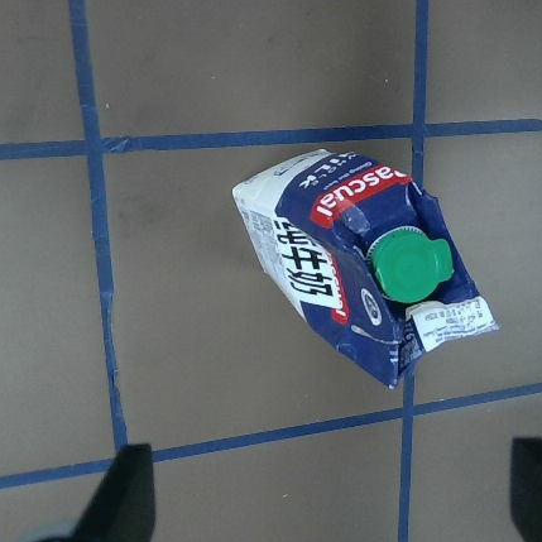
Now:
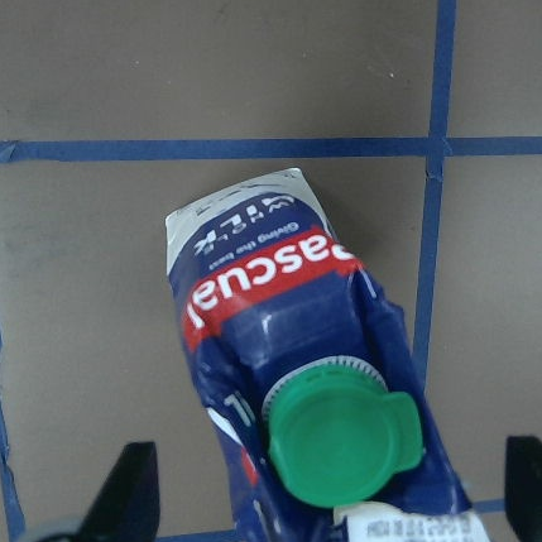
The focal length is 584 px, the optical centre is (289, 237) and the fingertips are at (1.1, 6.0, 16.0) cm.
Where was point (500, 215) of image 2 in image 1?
[464, 178]
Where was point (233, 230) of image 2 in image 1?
[327, 171]
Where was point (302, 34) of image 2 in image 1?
[325, 55]
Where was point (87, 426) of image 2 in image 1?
[176, 350]
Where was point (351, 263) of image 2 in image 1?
[406, 178]
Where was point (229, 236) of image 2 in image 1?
[327, 174]
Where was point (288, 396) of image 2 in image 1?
[383, 245]
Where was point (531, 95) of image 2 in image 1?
[481, 92]
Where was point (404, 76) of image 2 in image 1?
[395, 81]
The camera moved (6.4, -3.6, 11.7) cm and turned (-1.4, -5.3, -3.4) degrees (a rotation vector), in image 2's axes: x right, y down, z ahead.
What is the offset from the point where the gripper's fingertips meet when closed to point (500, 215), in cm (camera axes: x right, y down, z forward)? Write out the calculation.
In image 1: (464, 178)
Lens distortion: small
Corrected for the turn = (464, 178) rotated by (1.4, 5.3, 3.4) degrees = (529, 174)
Disparity in y = 174 - 215 = -41 px
Pixels from centre = 174 - 237 = -63 px
Depth = (focal length × move down - pixels from centre × move ahead) / disparity = (584 × (-3.6) - (-63) × 11.7) / (-41) = (-2102.4 - (-737.1)) / (-41) = -1365.3 / (-41) = 33.3 cm
Right of the camera = (x - centre x) × depth / focal length = (500 - 289) × 33.3 / 584 = 12.0 cm
Down from the camera = (y - centre y) × depth / focal length = (215 - 237) × 33.3 / 584 = -1.3 cm
Offset = (right, down, depth) - fingertips = (12.0, -1.3, 33.3) - (1.1, 6.0, 16.0) = (10.9, -7.3, 17.3) cm
If I closed now, would that point be between the fingertips? no
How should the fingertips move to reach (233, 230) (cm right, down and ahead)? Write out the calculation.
In image 1: (327, 171)
Lens distortion: small
Corrected for the turn = (327, 171) rotated by (1.4, 5.3, 3.4) degrees = (386, 160)
Disparity in x = 386 - 233 = 153 px
Pixels from centre = 386 - 289 = 97 px
Depth = (focal length × move right - pixels from centre × move ahead) / disparity = (584 × 6.4 - 97 × 11.7) / 153 = (3737.6 - 1134.9) / 153 = 2602.7 / 153 = 17.0 cm
Right of the camera = (x - centre x) × depth / focal length = (233 - 289) × 17.0 / 584 = -1.6 cm
Down from the camera = (y - centre y) × depth / focal length = (230 - 237) × 17.0 / 584 = -0.2 cm
Offset = (right, down, depth) - fingertips = (-1.6, -0.2, 17.0) - (1.1, 6.0, 16.0) = (-2.7, -6.2, 1.0) cm
If I closed now, would that point be between the fingertips? no
